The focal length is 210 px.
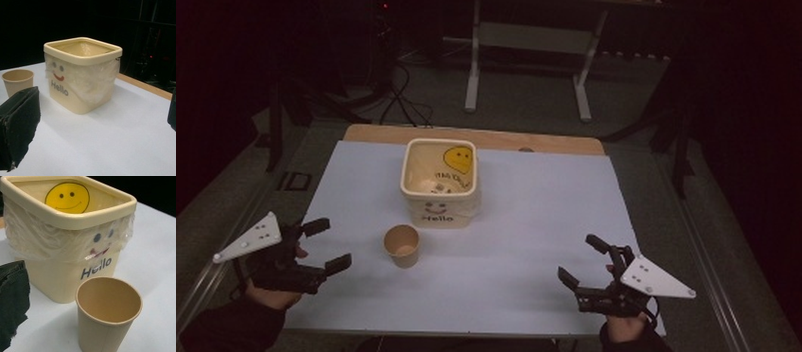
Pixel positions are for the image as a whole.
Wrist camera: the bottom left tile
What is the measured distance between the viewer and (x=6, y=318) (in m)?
0.073

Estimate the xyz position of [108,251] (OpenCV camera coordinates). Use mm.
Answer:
(32, -20, 320)

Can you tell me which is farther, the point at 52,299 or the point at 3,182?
the point at 52,299

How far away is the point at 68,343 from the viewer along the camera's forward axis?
0.267 metres

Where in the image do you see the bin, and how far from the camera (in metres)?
(67, 235), 0.245 metres

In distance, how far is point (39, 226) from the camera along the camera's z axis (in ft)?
0.855

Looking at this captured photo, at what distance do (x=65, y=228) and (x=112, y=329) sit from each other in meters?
0.122

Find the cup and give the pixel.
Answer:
[108, 317]

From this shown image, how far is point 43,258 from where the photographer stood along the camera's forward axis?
28.4 cm

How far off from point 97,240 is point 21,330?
153 mm

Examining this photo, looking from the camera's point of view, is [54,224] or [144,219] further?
[144,219]

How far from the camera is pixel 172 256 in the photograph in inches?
18.72

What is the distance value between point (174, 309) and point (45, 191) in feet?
0.985

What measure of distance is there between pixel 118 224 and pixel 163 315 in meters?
0.162

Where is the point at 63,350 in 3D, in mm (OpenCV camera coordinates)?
(-29, 107, 259)

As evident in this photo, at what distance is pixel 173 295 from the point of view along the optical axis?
363 mm

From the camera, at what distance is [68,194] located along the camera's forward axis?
393mm

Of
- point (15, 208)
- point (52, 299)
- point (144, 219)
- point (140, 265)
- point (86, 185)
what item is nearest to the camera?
point (15, 208)

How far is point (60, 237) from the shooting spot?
0.248 meters
